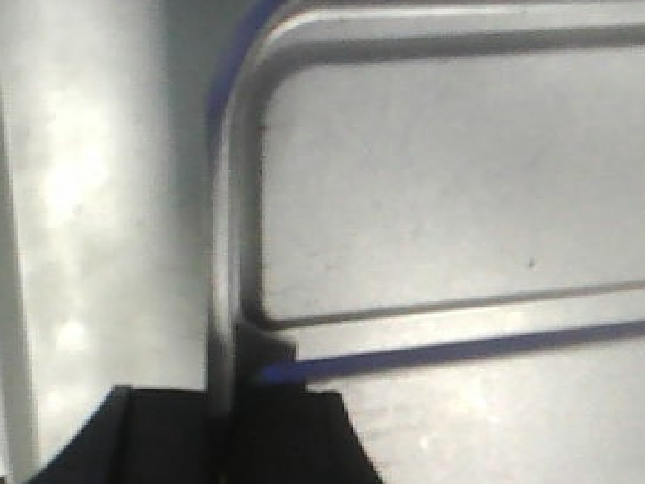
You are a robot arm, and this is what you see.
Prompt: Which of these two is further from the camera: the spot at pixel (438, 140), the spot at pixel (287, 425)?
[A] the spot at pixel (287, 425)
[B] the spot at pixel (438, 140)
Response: [B] the spot at pixel (438, 140)

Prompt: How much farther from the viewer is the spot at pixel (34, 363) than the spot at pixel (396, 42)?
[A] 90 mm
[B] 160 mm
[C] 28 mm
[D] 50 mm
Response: [B] 160 mm

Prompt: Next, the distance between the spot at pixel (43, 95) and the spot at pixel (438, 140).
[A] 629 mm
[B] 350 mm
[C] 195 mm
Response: [C] 195 mm

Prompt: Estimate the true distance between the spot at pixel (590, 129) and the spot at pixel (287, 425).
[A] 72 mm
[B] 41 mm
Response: [A] 72 mm

